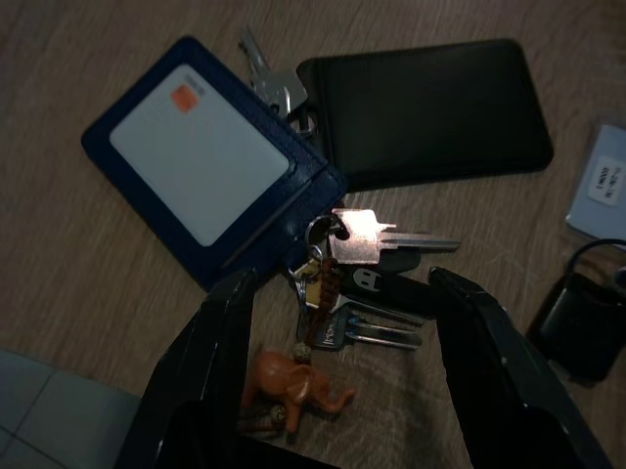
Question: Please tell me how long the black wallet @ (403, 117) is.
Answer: about 10.2 cm

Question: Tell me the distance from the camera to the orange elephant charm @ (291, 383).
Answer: about 14.1 cm

